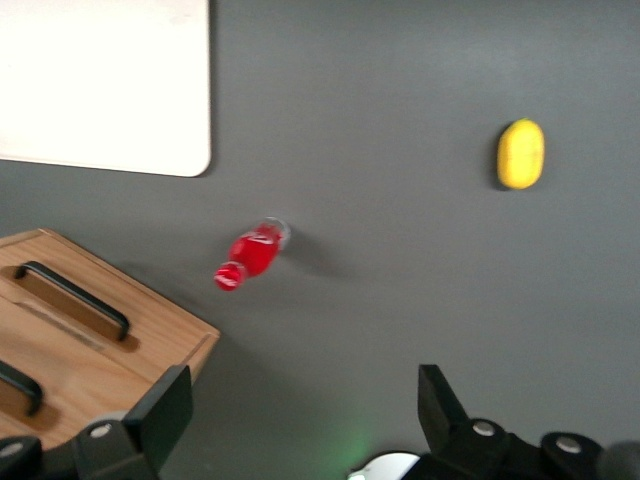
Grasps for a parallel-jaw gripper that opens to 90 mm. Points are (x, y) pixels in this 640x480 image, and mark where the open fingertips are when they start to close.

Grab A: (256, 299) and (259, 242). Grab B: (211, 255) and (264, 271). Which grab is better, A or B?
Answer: B

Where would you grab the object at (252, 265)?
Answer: [[207, 264], [265, 279]]

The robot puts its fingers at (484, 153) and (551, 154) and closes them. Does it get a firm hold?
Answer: Yes

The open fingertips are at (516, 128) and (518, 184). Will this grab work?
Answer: No

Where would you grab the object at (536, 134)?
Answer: [[488, 178], [545, 130]]

